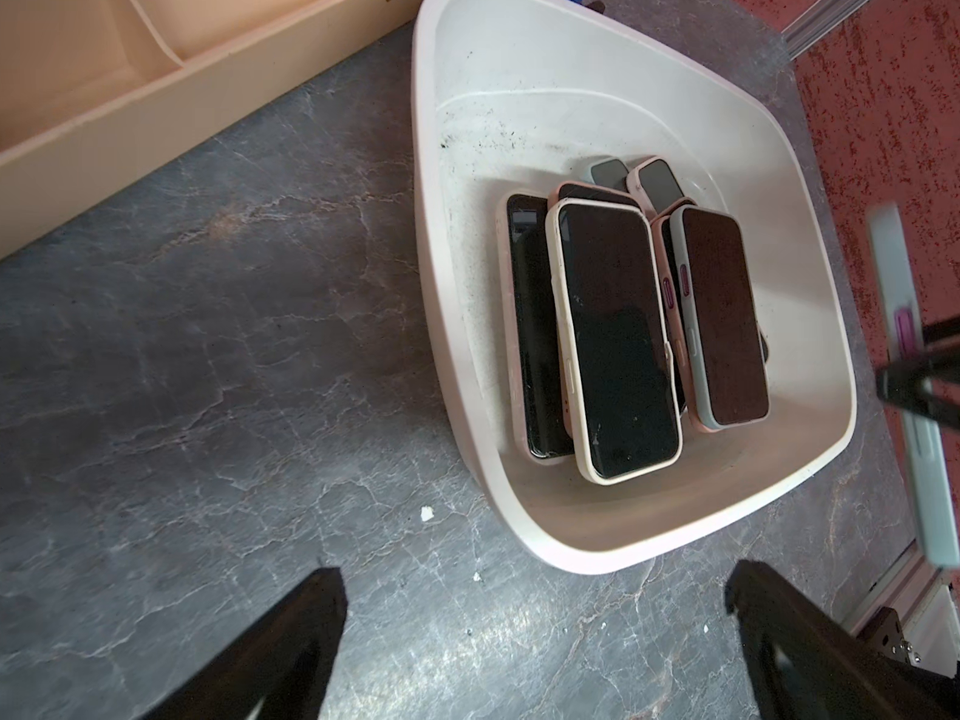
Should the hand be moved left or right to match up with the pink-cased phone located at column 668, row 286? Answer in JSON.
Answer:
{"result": "right"}
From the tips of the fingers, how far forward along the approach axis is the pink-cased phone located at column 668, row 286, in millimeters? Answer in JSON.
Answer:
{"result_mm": 215}
